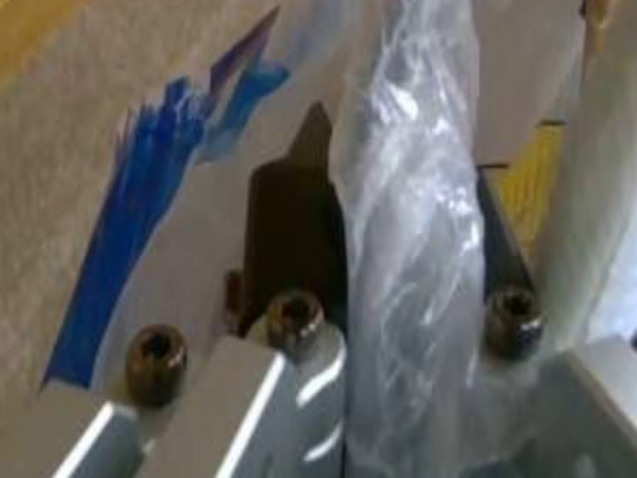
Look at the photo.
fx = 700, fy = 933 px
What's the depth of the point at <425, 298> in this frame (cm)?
I'd say 10.0 cm.
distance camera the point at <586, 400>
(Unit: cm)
About 8.5 cm from the camera.
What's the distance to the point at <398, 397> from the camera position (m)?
The camera is 0.100 m from the point at <398, 397>.
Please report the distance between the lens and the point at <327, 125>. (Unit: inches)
4.8 in or so.
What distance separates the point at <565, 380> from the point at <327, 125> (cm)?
My estimate is 5.3 cm.
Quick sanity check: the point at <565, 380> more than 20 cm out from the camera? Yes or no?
no
